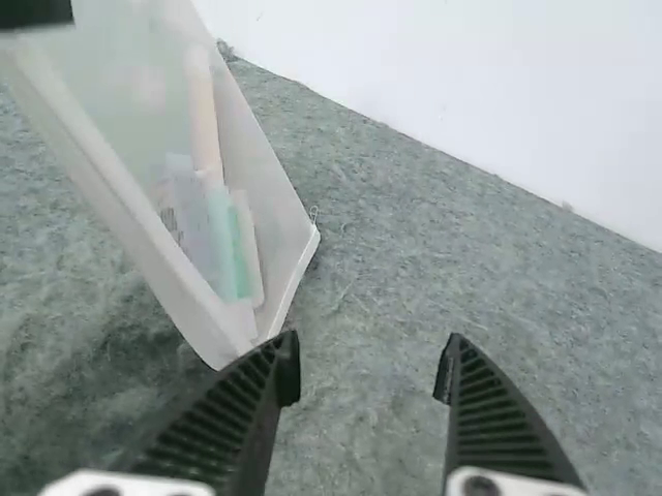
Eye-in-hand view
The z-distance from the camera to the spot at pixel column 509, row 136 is 40 centimeters.
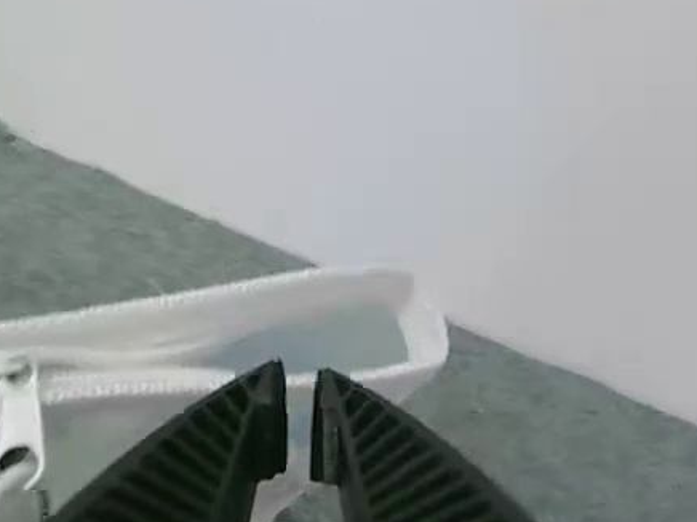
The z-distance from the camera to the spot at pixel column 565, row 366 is 50 centimeters.
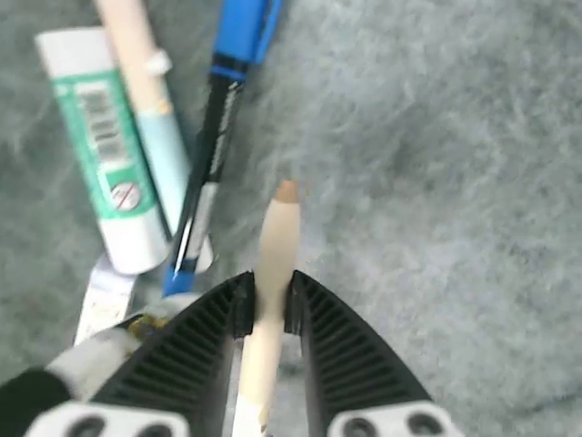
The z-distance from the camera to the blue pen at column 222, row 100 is 13 centimeters.
